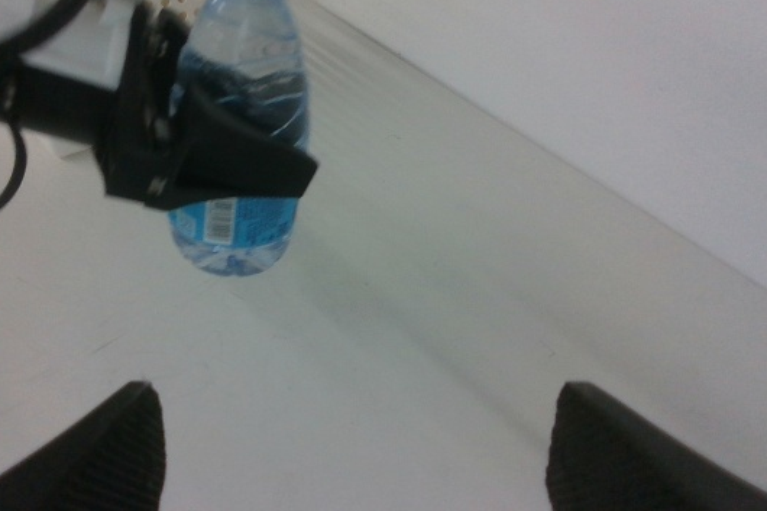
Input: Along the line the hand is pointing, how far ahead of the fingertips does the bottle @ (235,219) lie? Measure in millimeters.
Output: 197 mm
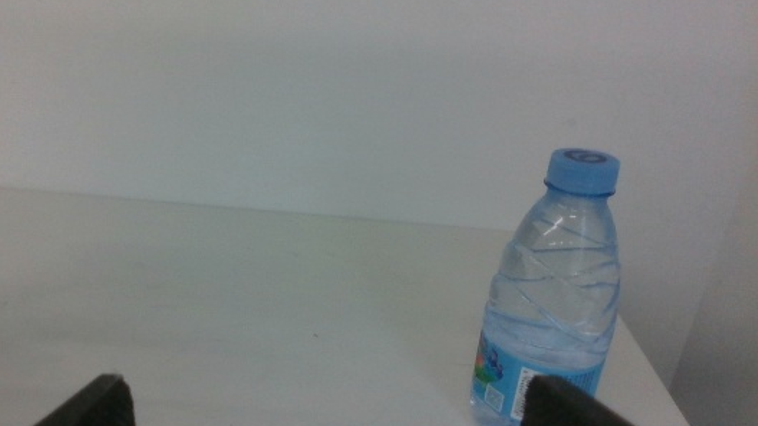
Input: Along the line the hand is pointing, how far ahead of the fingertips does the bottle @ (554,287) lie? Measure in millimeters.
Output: 189 mm
